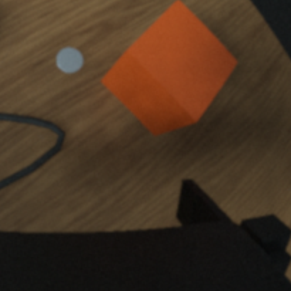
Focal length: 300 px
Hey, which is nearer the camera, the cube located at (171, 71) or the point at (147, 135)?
cube located at (171, 71)

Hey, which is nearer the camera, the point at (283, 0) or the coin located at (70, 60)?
coin located at (70, 60)

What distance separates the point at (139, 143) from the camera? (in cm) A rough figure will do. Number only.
21

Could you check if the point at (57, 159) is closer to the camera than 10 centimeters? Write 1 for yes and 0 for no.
0

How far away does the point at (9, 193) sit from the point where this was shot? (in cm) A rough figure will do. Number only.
17

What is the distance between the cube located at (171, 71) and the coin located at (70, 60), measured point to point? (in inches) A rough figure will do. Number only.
3

